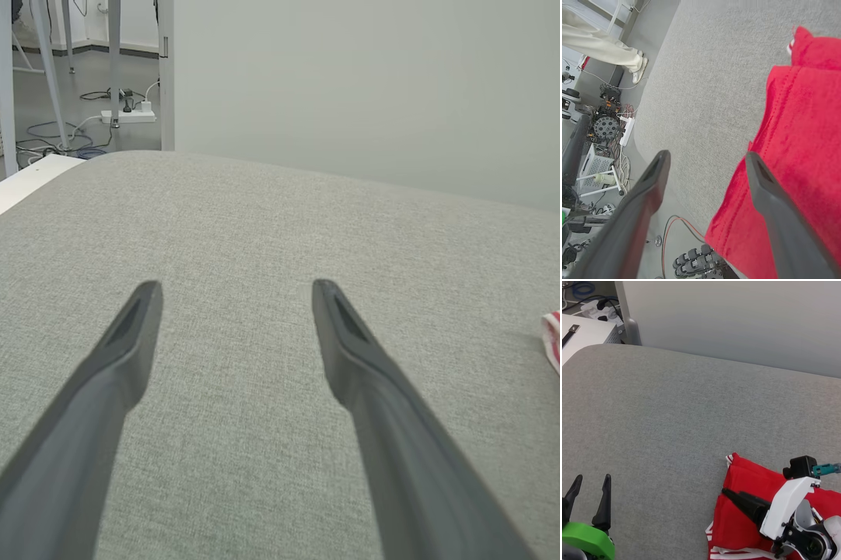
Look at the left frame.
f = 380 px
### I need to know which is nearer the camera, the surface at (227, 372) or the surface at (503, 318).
surface at (227, 372)

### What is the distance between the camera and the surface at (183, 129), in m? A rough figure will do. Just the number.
0.74

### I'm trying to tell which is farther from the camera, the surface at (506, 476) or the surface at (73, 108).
surface at (73, 108)

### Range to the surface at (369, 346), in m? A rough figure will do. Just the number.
0.08

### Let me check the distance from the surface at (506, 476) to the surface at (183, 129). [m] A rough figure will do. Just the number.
0.73

